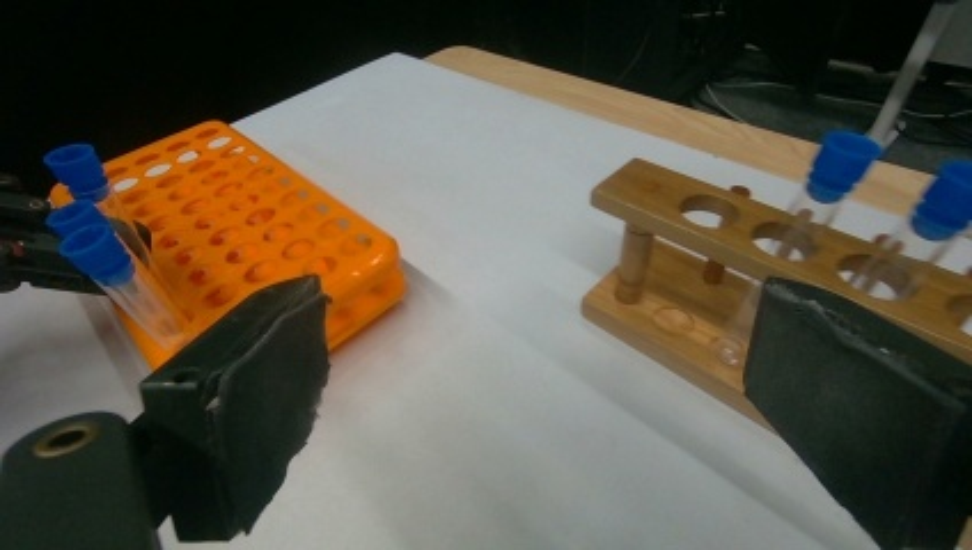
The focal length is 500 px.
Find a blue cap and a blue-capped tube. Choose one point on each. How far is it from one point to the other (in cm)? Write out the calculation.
Blue cap: pixel (849, 152), depth ≈ 15.4 cm
Blue-capped tube: pixel (92, 246), depth ≈ 16.8 cm
Difference across the image ≈ 24.9 cm
Depth difference = 16.8 - 15.4 = 1.4 cm
Total distance = √(difference across the image² + depth difference²) = √(24.9² + 1.4²) = 24.9 cm
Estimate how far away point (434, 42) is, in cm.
146.3
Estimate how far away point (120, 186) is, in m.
0.334
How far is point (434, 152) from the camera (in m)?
0.419
